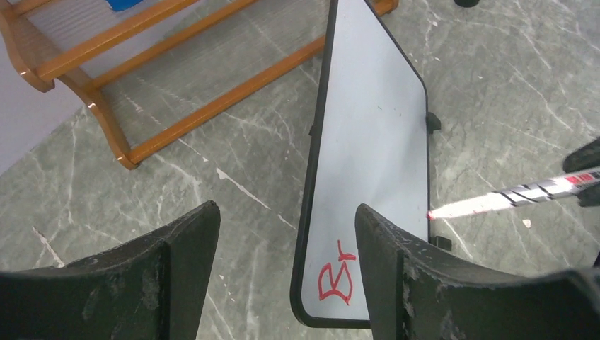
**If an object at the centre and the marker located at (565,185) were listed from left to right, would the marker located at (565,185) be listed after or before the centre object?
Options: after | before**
after

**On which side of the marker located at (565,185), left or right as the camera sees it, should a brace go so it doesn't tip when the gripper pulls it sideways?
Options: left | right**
left

